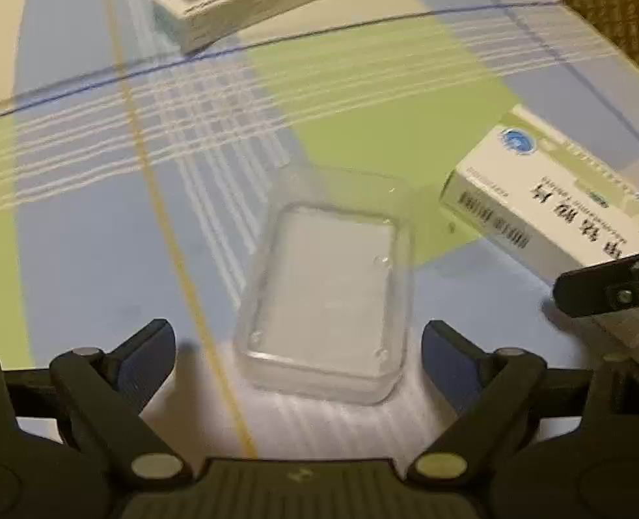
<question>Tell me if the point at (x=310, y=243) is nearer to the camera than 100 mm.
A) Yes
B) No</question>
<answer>B</answer>
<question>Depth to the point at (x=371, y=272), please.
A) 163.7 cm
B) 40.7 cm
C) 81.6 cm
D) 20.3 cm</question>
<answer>D</answer>
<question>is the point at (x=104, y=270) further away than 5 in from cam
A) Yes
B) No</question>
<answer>A</answer>
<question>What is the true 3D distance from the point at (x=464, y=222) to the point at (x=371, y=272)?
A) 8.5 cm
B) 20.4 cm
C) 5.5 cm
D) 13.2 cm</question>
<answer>C</answer>
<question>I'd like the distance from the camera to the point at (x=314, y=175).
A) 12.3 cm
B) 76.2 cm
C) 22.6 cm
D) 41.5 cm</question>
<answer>C</answer>
